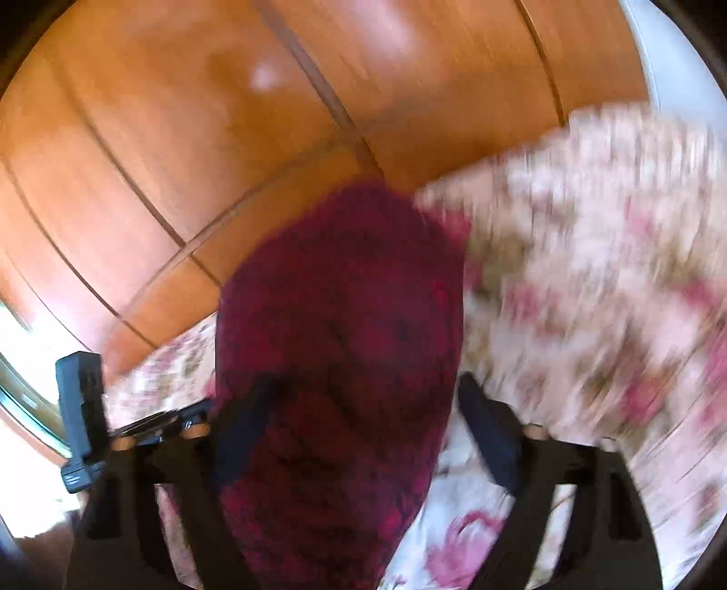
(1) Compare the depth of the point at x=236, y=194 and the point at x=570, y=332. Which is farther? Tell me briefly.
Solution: The point at x=236, y=194 is the farther one.
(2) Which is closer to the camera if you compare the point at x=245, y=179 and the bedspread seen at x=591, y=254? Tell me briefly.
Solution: The bedspread seen at x=591, y=254 is closer.
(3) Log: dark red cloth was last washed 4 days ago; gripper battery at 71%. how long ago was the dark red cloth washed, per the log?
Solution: It was last washed 4 days ago.
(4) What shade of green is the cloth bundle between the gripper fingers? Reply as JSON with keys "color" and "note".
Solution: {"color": "dark red / maroon", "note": "the cloth bundle isn't green"}
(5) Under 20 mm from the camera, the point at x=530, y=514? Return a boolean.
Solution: false
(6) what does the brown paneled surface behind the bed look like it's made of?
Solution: It looks like polished wood.
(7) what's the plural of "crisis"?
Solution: crises
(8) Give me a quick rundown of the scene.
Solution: A wrist or gripper camera looks at a dark red piece of cloth between two black gripper fingers. Behind it is a floral cover in cream and pink, with a glossy brown paneled surface beyond. The view is curved at the edges like a wide-angle lens.
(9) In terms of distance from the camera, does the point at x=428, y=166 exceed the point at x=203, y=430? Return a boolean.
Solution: true
